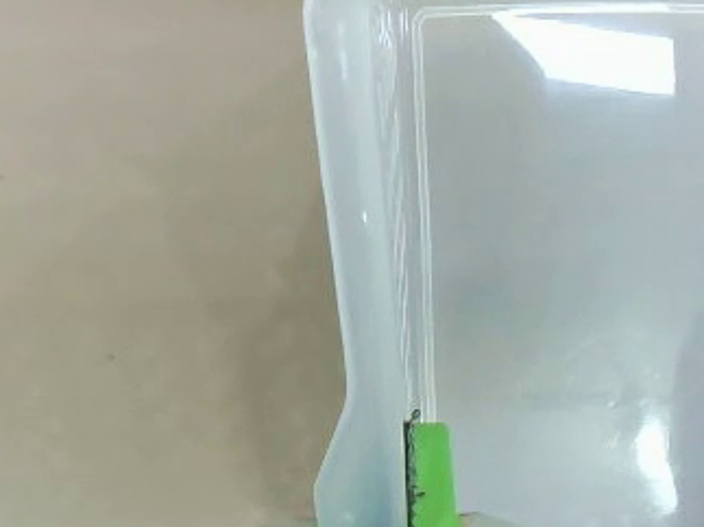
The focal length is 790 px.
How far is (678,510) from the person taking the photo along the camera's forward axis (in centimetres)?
20.2

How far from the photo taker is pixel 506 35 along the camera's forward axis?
0.157 meters

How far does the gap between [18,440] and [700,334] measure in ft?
0.608

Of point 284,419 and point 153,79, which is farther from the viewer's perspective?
point 284,419

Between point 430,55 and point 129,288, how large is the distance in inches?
3.55

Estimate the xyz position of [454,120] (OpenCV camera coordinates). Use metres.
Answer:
(0.022, -0.030, 0.164)

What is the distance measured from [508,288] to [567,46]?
5.6 centimetres

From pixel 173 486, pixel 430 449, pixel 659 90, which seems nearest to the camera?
pixel 430 449

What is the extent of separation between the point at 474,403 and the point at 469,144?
0.065 meters

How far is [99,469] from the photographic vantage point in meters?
0.209

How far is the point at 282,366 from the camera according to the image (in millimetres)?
193

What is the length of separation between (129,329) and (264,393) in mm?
37

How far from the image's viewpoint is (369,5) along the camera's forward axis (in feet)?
0.447

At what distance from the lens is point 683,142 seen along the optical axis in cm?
16.3

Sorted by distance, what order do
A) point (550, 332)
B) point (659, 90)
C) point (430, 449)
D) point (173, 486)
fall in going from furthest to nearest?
point (173, 486) > point (550, 332) > point (659, 90) > point (430, 449)

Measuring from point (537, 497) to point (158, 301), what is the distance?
11.2 centimetres

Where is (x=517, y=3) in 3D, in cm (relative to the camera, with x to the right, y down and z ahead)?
(3.3, -5.3, 15.2)

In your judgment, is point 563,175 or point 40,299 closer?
point 563,175

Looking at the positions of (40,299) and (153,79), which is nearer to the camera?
(153,79)

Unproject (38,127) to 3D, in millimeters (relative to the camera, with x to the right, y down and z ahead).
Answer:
(-73, -32, 173)

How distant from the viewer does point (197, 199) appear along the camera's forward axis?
0.178m

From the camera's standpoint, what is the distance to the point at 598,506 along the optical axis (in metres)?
0.203

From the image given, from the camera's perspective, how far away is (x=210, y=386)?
19.6 cm
